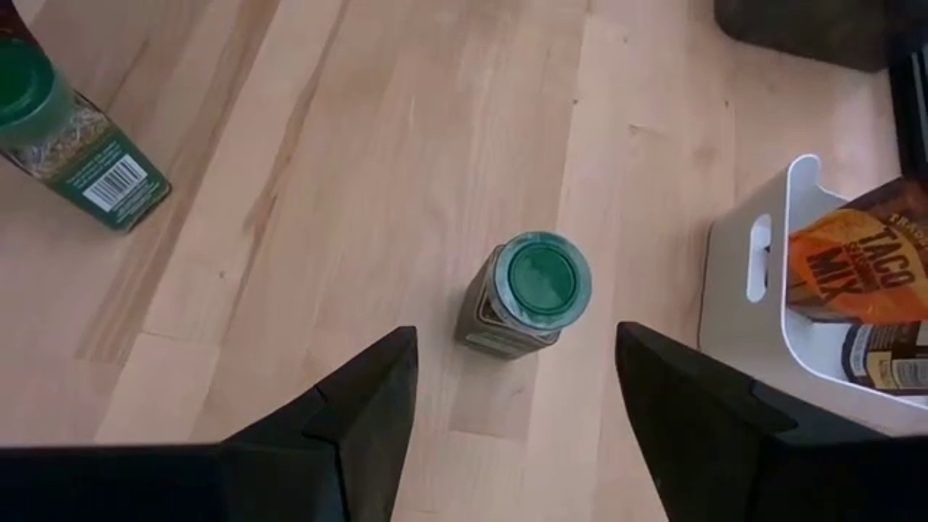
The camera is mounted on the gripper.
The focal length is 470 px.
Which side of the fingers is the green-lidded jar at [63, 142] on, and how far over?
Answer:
left 192 mm
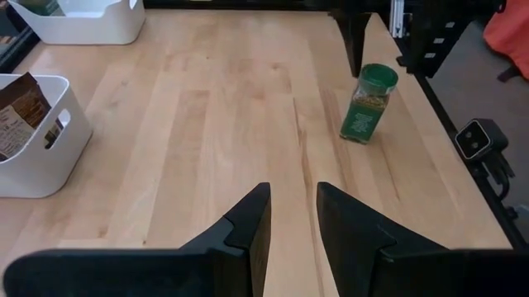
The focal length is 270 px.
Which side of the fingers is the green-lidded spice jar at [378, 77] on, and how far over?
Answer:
right 123 mm
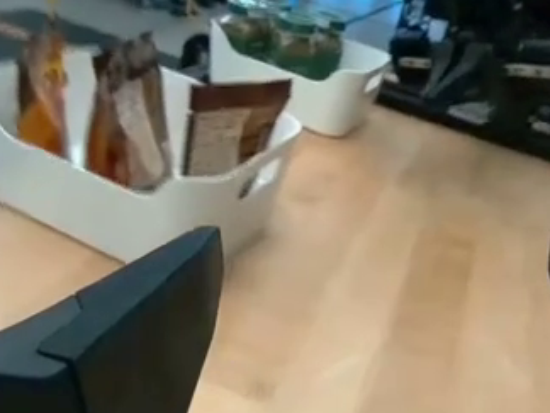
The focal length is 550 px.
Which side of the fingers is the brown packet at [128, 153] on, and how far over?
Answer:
left 130 mm
